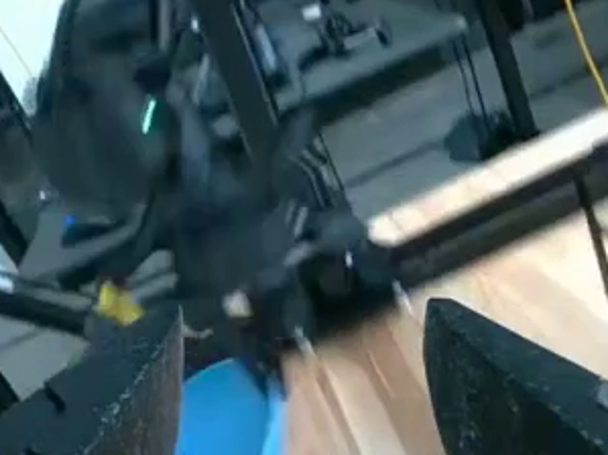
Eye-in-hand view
(1) Who's farther from the camera here, the point at (572, 228) or the point at (299, 23)?
Solution: the point at (299, 23)
(2) Give me the range from the camera to the point at (293, 449).
Solution: around 55.5 cm
(3) Nearer to camera: the point at (332, 244), or the point at (255, 336)?
Solution: the point at (255, 336)
